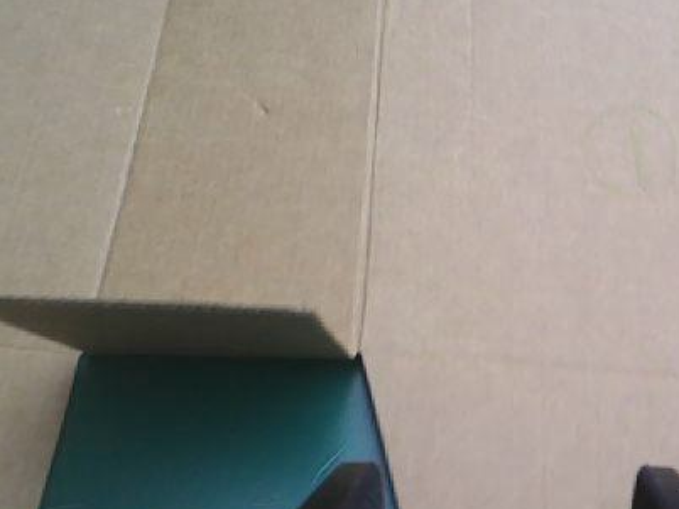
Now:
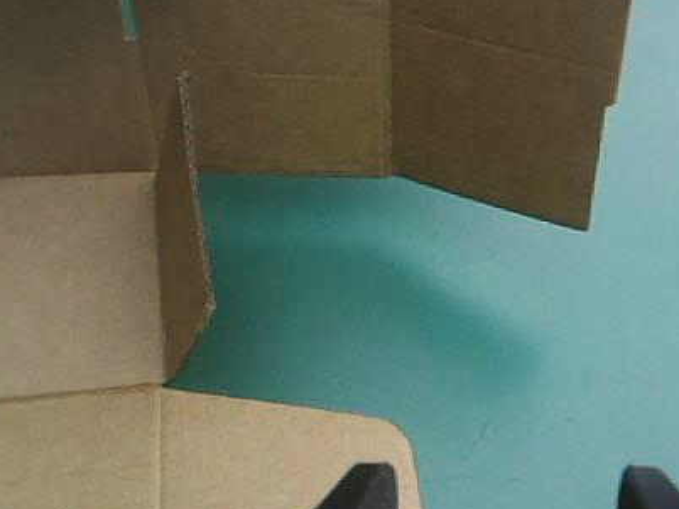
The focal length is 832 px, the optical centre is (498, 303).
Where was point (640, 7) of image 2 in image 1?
out of view
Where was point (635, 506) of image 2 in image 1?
on the gripper
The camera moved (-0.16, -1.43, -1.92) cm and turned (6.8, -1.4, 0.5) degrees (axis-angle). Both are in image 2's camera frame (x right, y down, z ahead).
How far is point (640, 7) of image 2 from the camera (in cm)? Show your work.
Same point in image 1: out of view, so can't triangulate
Estimated depth ≈ 55.0 cm
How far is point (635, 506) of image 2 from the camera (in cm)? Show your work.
Same point in image 1: it moves with the camera, so can't triangulate
Estimated depth ≈ 10.6 cm
